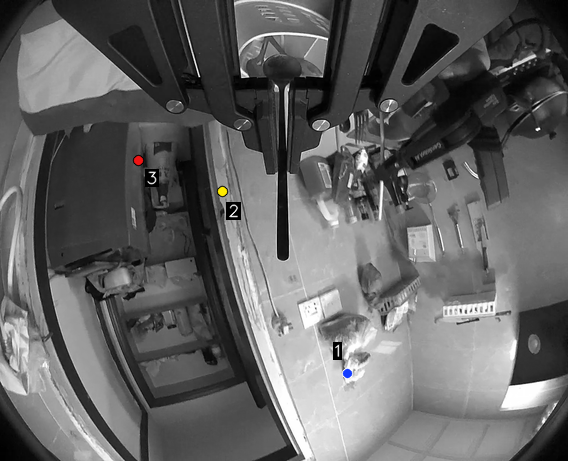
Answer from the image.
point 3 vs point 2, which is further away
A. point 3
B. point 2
A

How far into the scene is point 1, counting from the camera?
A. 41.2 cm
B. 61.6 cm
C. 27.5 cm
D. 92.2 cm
B

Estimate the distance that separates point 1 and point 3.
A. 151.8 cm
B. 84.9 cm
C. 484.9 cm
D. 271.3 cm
A

